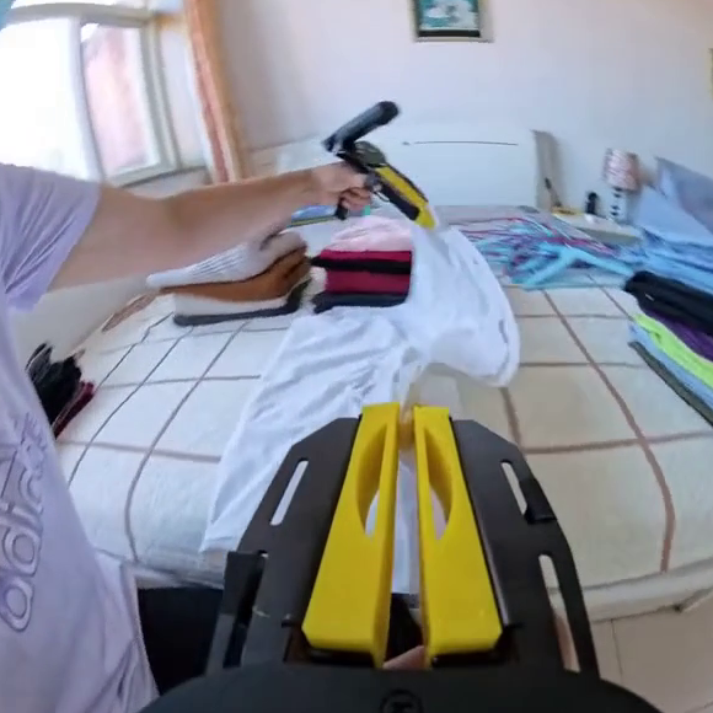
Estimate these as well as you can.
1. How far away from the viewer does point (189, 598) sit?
33.4 cm
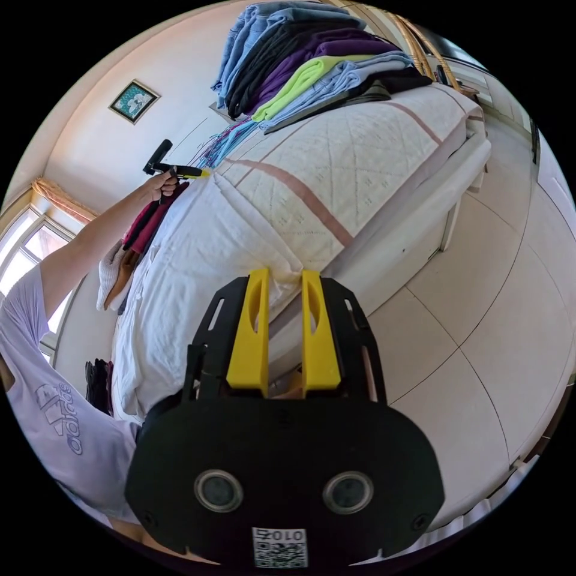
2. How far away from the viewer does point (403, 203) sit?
15.6 cm
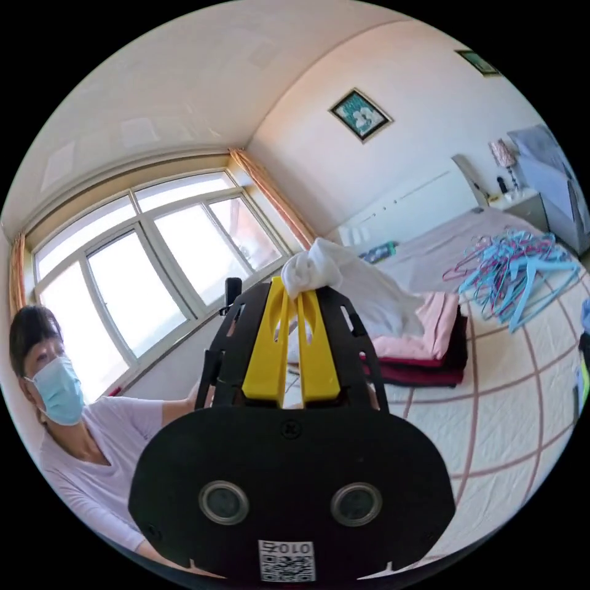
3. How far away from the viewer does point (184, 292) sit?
128.0 cm
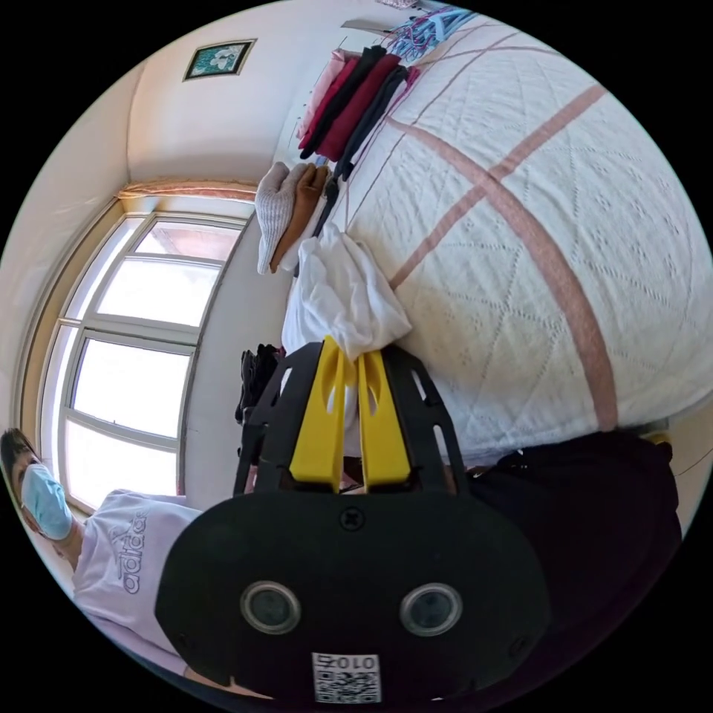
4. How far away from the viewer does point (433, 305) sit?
11.9 cm
